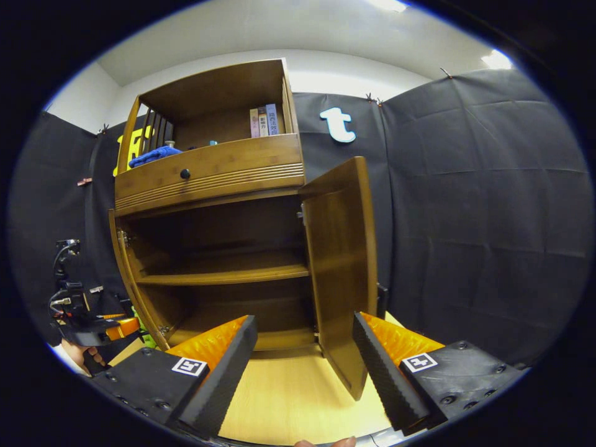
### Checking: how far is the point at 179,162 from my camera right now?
It's roughly 16.8 in from the lens.

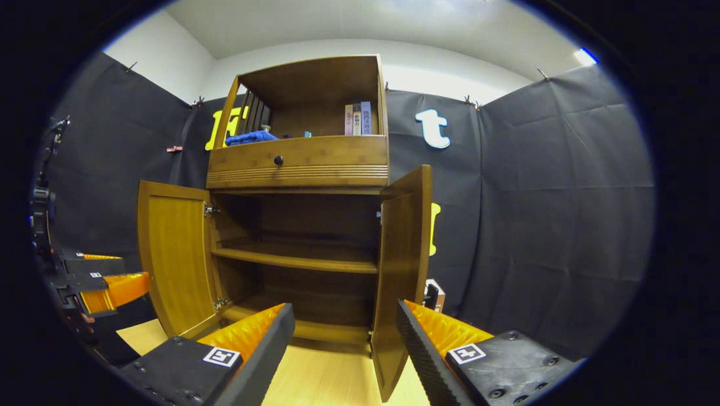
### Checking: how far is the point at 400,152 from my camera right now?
It's roughly 43.9 in from the lens.

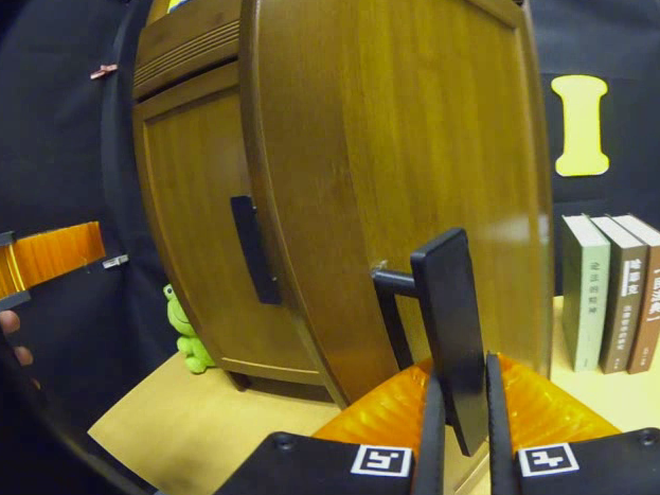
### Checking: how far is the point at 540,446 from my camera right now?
It's roughly 2.4 in from the lens.

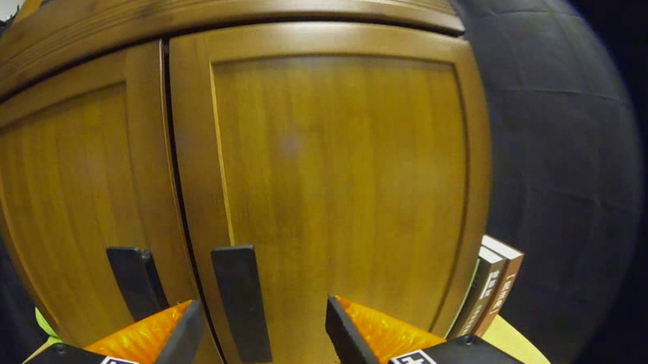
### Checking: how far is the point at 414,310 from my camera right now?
It's roughly 9.5 in from the lens.

